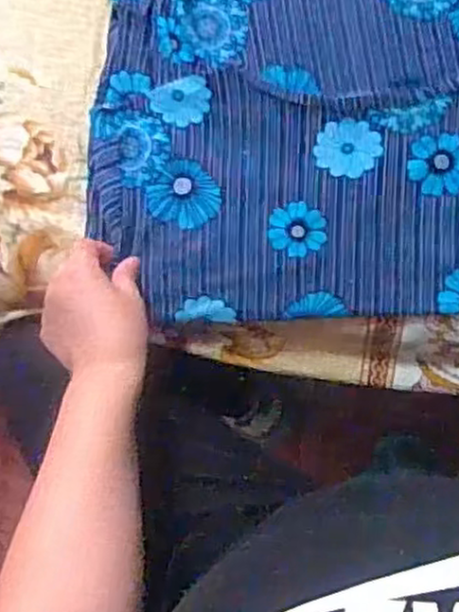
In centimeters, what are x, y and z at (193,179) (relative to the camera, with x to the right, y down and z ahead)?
(-2.7, -10.1, 57.3)

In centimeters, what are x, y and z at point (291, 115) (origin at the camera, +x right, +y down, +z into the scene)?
(5.0, -15.2, 56.4)

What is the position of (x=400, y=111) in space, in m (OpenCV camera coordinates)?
(0.134, -0.152, 0.540)

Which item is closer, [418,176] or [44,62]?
[418,176]

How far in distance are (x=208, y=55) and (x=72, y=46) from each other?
0.114 m

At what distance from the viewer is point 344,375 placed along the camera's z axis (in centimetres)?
61.4

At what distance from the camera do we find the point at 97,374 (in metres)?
0.490

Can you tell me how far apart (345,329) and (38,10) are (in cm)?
37.1

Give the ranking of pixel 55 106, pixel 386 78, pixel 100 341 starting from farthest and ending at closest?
pixel 55 106, pixel 386 78, pixel 100 341

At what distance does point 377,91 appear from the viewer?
547 millimetres

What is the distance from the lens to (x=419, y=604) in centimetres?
24.5

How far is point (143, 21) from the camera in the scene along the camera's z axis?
59.2 centimetres

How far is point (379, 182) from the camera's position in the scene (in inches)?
21.31

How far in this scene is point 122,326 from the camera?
50.4cm

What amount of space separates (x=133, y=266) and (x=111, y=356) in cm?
10.2

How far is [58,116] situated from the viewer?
0.601 metres

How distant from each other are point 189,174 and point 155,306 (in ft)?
0.361

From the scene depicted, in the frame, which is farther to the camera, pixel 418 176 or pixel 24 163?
pixel 24 163

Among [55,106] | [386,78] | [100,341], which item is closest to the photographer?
[100,341]

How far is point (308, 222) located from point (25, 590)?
32.4 centimetres

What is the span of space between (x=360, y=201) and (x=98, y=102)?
227mm

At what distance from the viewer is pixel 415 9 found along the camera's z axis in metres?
0.547
